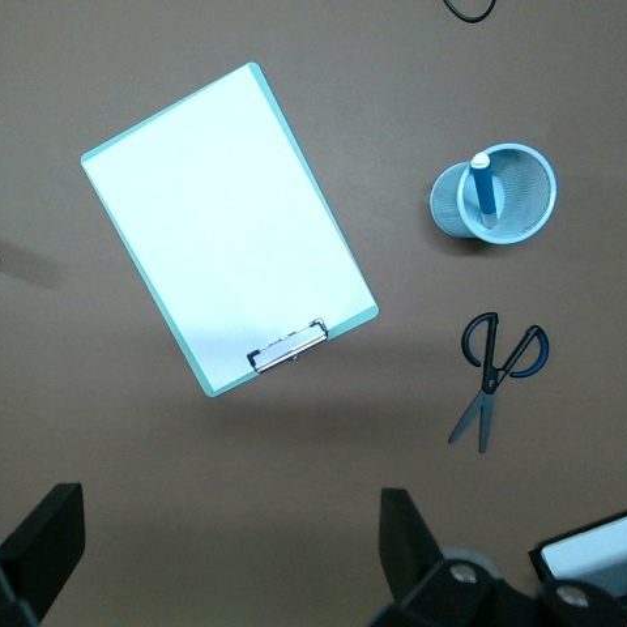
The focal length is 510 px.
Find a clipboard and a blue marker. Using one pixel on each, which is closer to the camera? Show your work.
Clipboard: at (207, 188), depth ≈ 56.0 cm
Blue marker: at (480, 166), depth ≈ 43.6 cm
Comparison: 43.6 < 56.0
Closer: blue marker
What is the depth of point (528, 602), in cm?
10.2
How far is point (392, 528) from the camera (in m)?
0.132
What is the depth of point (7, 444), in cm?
61.1
